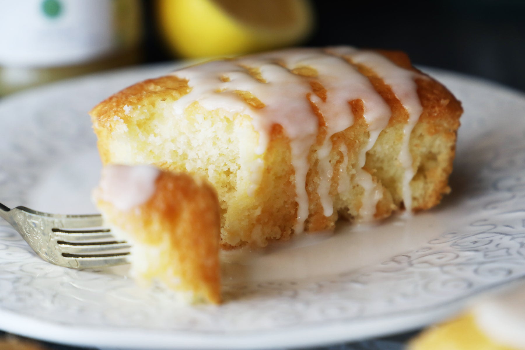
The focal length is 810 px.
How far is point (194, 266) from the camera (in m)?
0.169
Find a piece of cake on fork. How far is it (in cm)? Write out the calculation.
Location: (165, 227)
Opposite edges: (113, 164), (220, 299)
Span in the image = √((220 − 113)² + (299 − 164)²) = 172 px
Physical span ≈ 3.6 cm
Depth = focal length × physical span ÷ span in the image = 810 × 3.6 ÷ 172 = 17.0 cm
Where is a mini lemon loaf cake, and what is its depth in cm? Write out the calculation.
Location: (292, 136)
Opposite edges: (95, 130), (452, 141)
Span in the image = √((452 − 95)² + (141 − 130)²) = 357 px
Physical span ≈ 9.0 cm
Depth = focal length × physical span ÷ span in the image = 810 × 9.0 ÷ 357 = 20.4 cm
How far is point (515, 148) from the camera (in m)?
0.238
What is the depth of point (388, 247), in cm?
19.8
